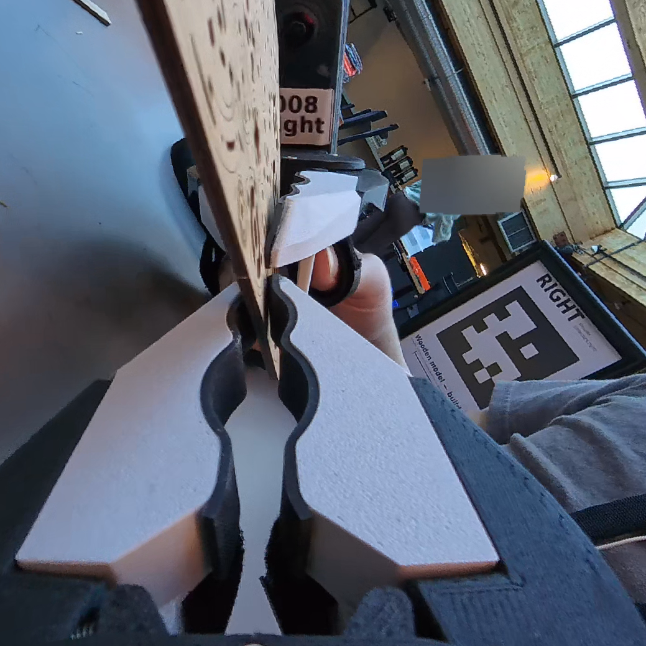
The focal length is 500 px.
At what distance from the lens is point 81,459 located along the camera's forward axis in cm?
7.5

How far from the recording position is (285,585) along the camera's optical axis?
19.9 centimetres

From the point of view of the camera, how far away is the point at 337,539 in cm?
6.8

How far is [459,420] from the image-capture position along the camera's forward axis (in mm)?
89

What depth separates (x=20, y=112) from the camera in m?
0.183

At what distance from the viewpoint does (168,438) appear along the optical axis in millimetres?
80

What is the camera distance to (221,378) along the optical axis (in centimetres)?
9.8

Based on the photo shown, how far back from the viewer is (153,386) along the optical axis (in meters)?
0.090

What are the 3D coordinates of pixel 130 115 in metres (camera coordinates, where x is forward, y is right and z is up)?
(0.282, -0.113, 0.120)

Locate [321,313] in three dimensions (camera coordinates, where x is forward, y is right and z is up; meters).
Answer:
(0.116, -0.001, 0.002)

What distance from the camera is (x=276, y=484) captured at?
24.4 centimetres

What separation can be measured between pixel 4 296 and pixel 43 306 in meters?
0.014

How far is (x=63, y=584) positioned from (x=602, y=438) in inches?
12.96

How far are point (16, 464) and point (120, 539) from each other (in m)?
0.024

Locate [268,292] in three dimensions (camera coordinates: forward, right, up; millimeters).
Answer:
(126, -15, 7)
